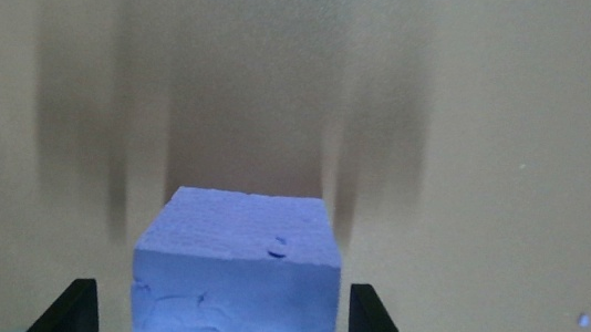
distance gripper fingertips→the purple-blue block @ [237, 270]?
2.1 in
